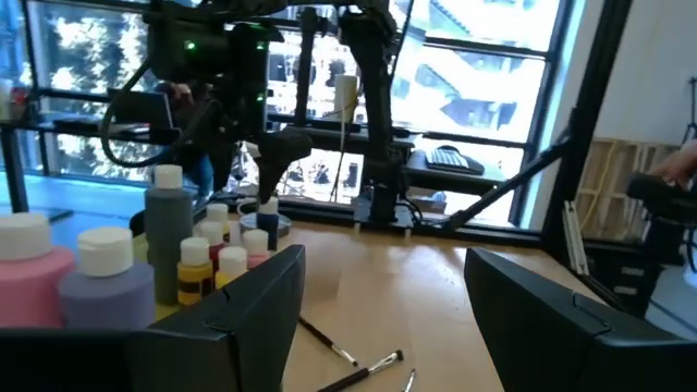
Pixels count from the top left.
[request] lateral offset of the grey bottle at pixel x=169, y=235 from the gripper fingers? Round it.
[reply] 0.22 m left
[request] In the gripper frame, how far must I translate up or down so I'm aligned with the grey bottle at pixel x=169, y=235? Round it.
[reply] 0.12 m down
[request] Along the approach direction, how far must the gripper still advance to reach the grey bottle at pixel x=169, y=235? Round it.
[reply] 0.26 m
